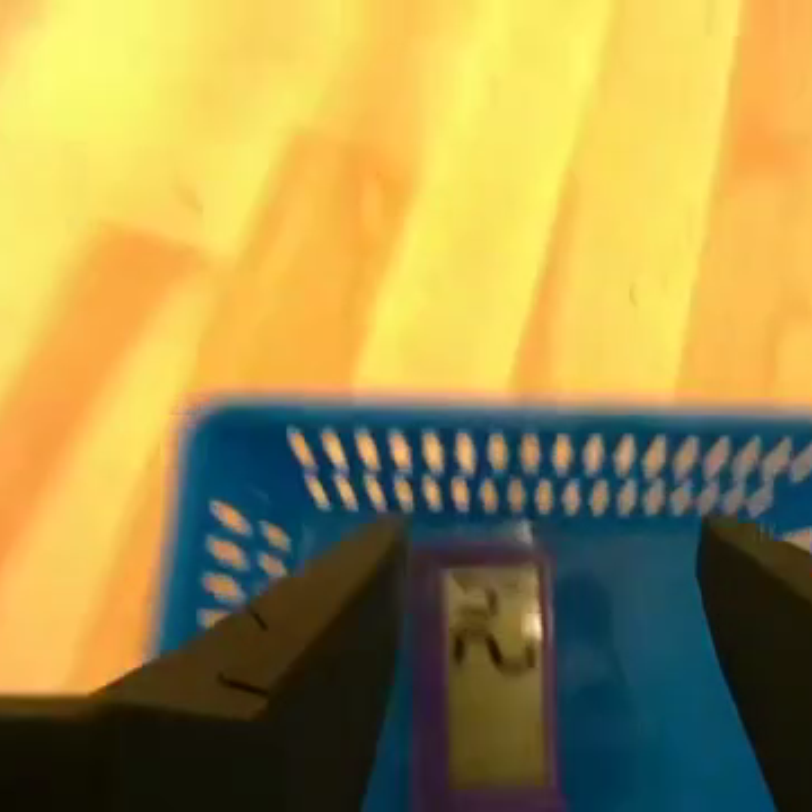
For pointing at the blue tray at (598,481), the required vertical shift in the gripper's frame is down.
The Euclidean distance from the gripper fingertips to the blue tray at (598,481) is 2.7 inches.
